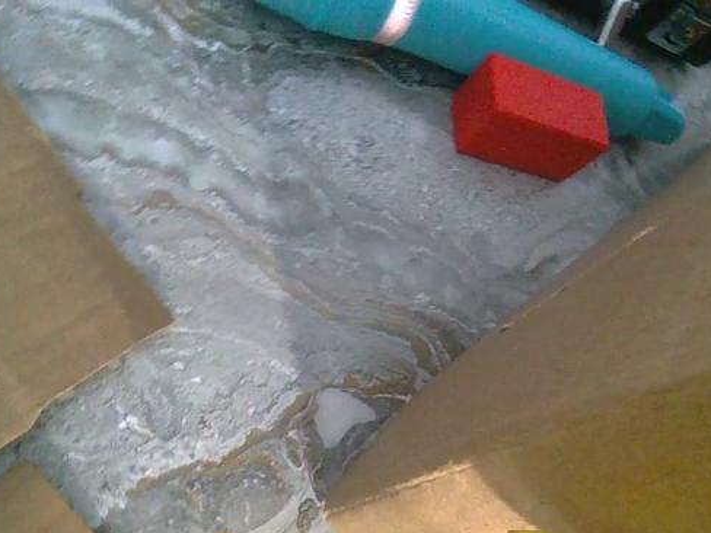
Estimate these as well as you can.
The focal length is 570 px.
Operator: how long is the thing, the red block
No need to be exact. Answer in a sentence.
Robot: My estimate is 7 centimetres.
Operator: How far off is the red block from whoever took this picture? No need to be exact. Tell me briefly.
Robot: Depth: 23 centimetres.
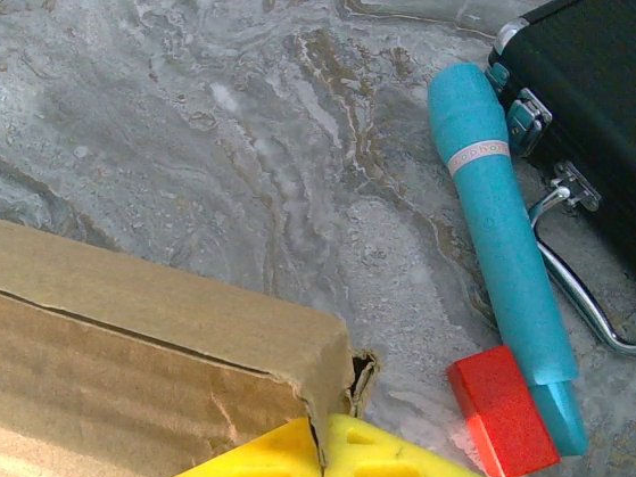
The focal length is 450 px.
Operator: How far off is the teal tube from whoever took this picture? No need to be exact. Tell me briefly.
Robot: Depth: 25 centimetres.
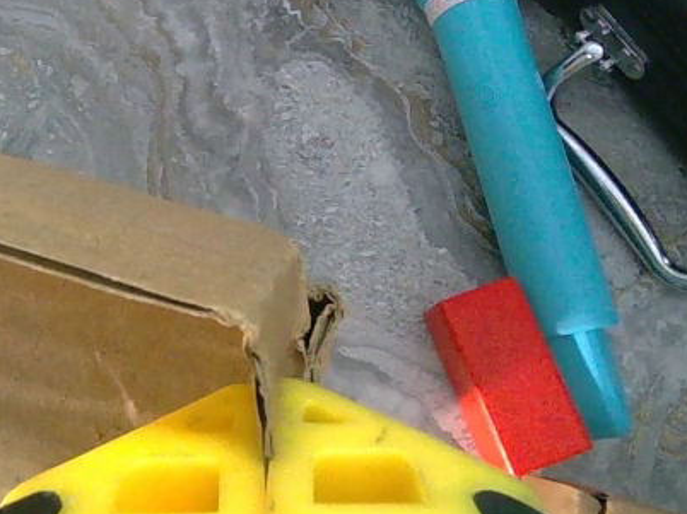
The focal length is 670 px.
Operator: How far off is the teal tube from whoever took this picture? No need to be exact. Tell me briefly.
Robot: Depth: 25 centimetres.
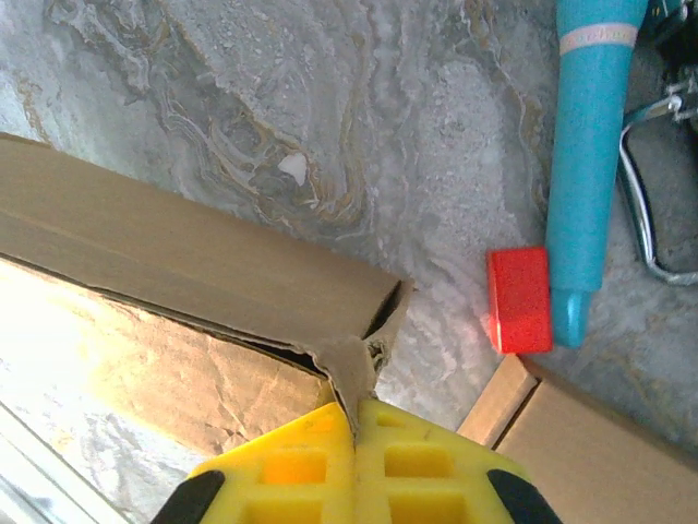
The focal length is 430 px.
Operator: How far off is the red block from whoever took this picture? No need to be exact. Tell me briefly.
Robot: Depth: 24 centimetres.
